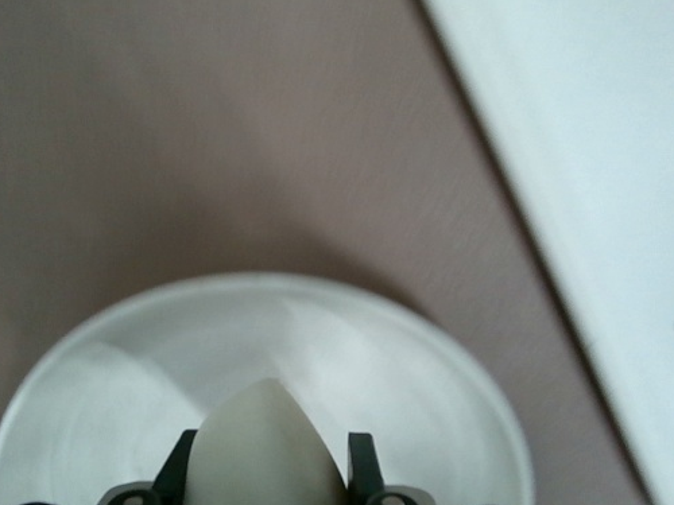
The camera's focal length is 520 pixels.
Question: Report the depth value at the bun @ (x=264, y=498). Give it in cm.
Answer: 11.7

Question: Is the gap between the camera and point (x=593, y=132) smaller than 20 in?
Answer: Yep

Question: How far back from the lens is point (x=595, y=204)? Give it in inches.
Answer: 7.1

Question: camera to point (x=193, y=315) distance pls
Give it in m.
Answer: 0.178

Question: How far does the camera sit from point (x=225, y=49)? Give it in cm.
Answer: 16.4

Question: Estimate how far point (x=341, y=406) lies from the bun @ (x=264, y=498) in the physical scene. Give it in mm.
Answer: 81

